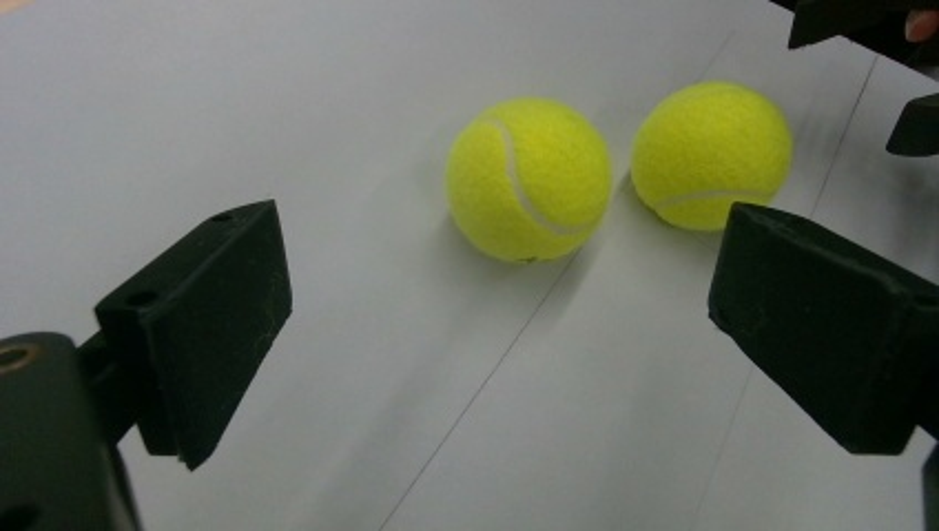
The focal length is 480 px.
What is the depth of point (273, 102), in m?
0.241
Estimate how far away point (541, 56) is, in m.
0.293
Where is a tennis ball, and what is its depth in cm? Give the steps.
Pixel: (530, 182)
Opposite edges: (449, 191), (609, 168)
Apparent span = √((609 − 449)² + (191 − 168)²) = 162 px
True span ≈ 6.1 cm
Distance from the camera = focal length × true span / apparent span = 480 × 6.1 / 162 = 18.1 cm
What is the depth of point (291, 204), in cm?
21.4
